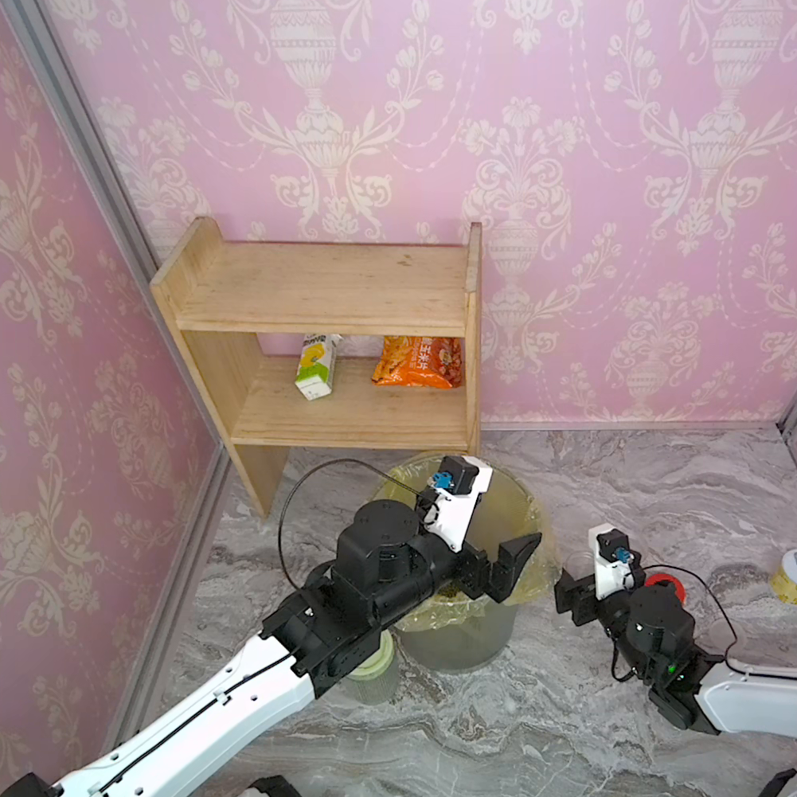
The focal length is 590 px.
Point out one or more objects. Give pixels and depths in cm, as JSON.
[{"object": "green-lidded clear jar", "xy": [376, 681], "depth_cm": 76.3}, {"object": "green white carton box", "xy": [314, 377], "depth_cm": 94.1}, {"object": "mesh trash bin", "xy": [456, 628], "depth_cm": 67.6}, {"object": "wooden two-tier shelf", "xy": [251, 400], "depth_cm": 97.9}]
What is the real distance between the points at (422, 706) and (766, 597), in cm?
58.6
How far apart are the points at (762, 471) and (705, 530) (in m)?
0.20
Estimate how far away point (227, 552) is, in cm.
104.6
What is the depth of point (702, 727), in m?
0.65
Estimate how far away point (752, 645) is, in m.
0.93
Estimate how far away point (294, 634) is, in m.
0.51
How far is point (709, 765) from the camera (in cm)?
82.0
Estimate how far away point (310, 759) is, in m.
0.82
